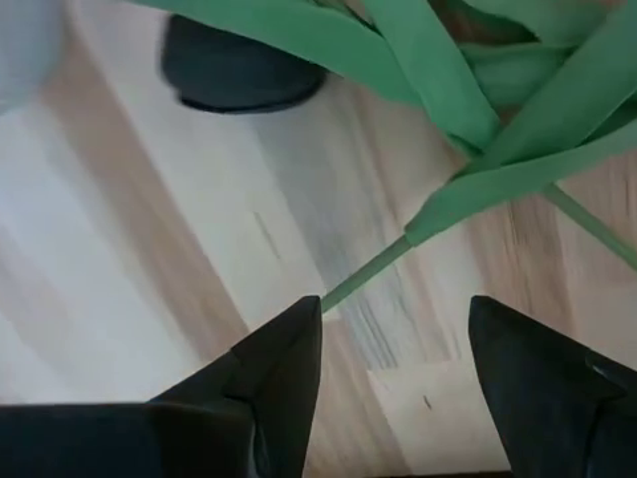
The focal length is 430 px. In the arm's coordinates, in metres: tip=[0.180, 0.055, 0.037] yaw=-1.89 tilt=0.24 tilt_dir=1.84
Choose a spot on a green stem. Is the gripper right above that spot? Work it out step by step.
Green stem: pixel (571, 207)
Spot straight below the gripper: (409, 249)
Offset right in the picture ~ 0.051 m
Offset up in the picture ~ 0.013 m
Picture right, in the arm's axes = (cos(yaw), sin(yaw)) = (cos(-1.89), sin(-1.89)) = (-0.314, -0.949)
Picture up, in the arm's axes = (-sin(yaw), cos(yaw)) = (0.949, -0.314)
Move = offset right * picture right + offset up * picture up = 0.051 * (-0.314, -0.949) + 0.013 * (0.949, -0.314) = (-0.004, -0.052) m
Goal = tip + move = (0.180, 0.055) + (-0.004, -0.052) = (0.176, 0.003) m
Length of the move = sqrt((-0.004)**2 + (-0.052)**2) = 0.052 m
Lined up (within 0.02 m)? 0.052 >= 0.02, so no
